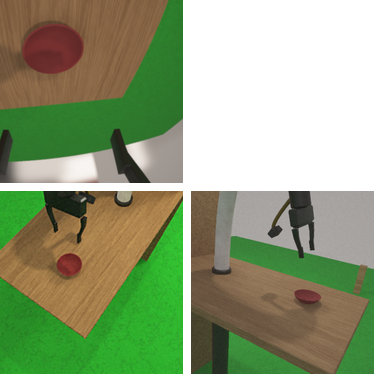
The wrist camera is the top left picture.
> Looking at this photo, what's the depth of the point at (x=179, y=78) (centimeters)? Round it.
About 222 centimeters
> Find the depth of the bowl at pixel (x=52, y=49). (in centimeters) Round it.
About 26 centimeters
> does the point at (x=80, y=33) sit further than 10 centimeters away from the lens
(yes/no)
Yes
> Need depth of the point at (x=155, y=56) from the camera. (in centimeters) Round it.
About 162 centimeters
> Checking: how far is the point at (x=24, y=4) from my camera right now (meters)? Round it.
About 0.18 meters
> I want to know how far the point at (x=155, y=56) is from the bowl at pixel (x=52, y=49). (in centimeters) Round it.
About 164 centimeters
